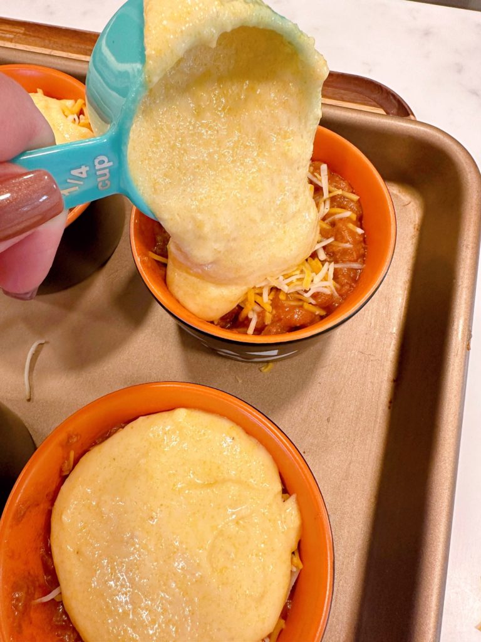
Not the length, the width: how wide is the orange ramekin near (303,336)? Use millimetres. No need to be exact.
107
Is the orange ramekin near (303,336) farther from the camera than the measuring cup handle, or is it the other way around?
orange ramekin
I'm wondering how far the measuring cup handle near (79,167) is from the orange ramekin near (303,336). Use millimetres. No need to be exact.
109
